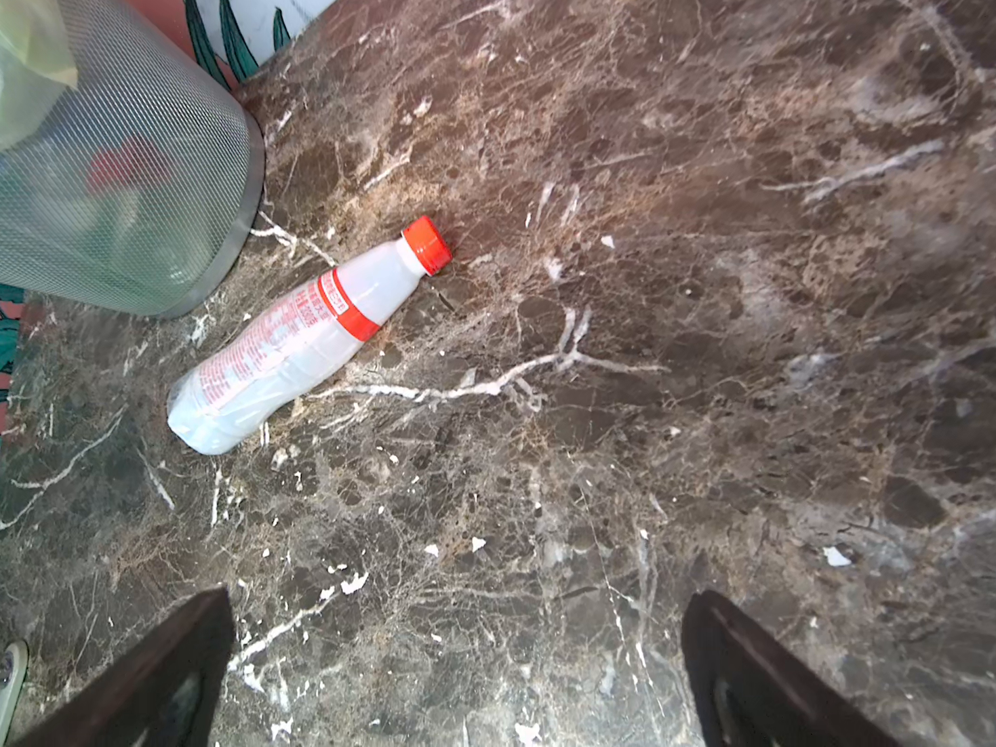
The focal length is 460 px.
Should the robot shift its gripper right or left to make more space between the gripper and the milky white plastic bottle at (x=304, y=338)?
right
Is the gripper aligned with the red cap at (x=421, y=234) to within 1.3 cm?
no
